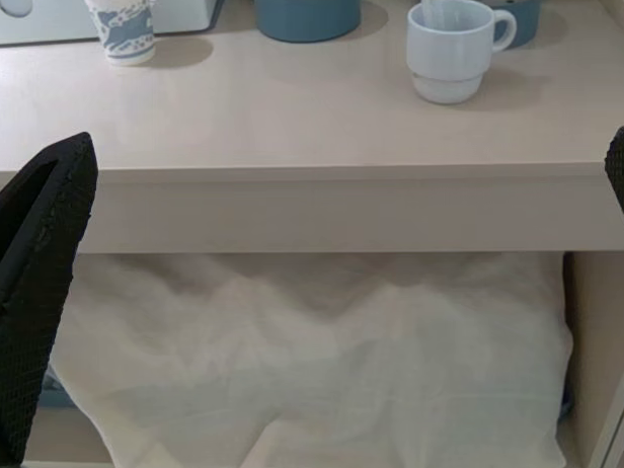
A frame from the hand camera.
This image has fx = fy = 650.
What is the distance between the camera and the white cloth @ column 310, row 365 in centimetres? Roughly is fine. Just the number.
85
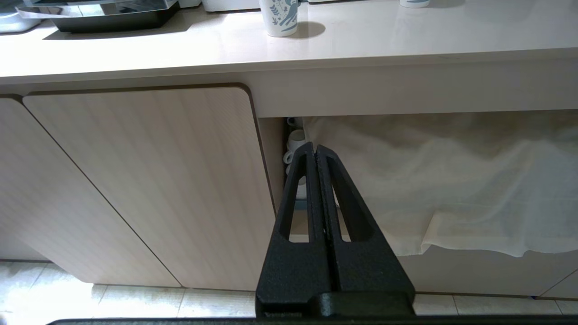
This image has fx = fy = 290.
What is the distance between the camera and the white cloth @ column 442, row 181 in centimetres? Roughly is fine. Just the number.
72
